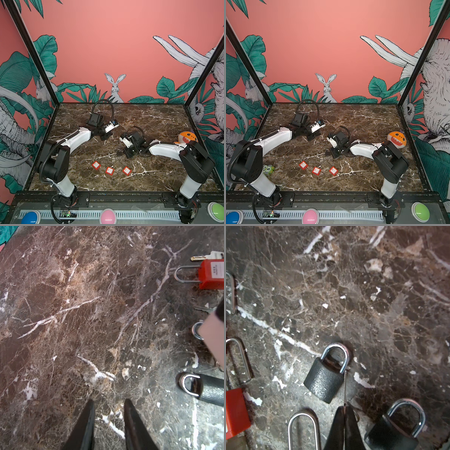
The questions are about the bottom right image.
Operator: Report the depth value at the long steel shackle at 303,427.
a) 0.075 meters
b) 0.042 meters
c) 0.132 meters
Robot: c)
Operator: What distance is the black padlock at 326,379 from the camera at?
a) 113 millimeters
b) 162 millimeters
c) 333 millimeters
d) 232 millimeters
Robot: a)
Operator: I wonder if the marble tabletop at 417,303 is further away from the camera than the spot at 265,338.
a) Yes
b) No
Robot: b)
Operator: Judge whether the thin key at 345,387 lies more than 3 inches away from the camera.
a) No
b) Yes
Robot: b)
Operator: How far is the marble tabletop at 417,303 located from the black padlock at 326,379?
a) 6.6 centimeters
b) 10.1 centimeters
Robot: b)
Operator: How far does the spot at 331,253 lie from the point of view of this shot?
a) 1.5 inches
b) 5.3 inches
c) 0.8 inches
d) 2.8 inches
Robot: b)
